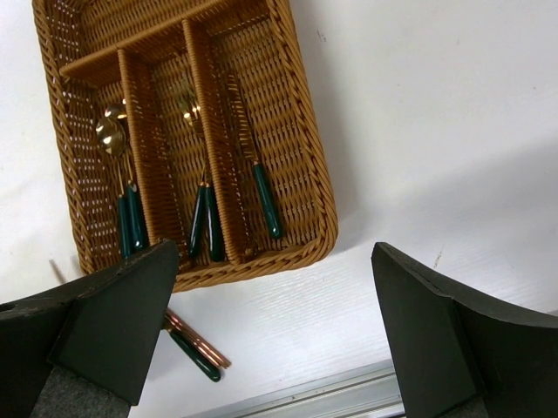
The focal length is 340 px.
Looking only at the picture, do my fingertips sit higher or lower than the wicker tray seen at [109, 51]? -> The fingertips are lower in the picture.
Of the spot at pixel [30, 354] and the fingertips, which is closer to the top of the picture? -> The fingertips are closer to the top edge than the spot at pixel [30, 354].
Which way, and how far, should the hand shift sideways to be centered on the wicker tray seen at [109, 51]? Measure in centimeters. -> Best guess: 19.0 cm to the left.
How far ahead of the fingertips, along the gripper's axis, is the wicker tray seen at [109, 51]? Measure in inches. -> 11.2 in along the approach axis.
